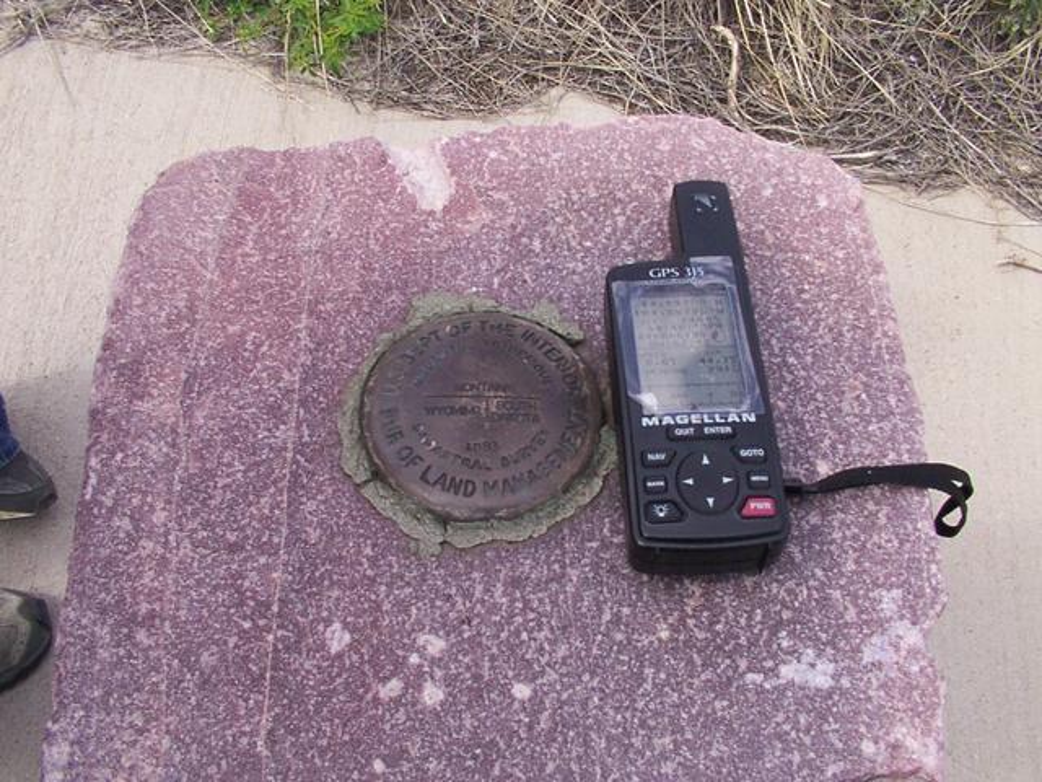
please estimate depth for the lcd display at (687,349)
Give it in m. It's 0.544 m away.
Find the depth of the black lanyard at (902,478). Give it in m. 0.554 m or so.
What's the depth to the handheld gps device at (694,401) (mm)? I'd estimate 536 mm.
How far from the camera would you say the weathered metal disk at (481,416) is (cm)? Roughly 55.7 cm from the viewpoint.
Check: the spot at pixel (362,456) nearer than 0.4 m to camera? Nope.
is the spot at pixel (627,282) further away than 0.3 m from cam Yep.
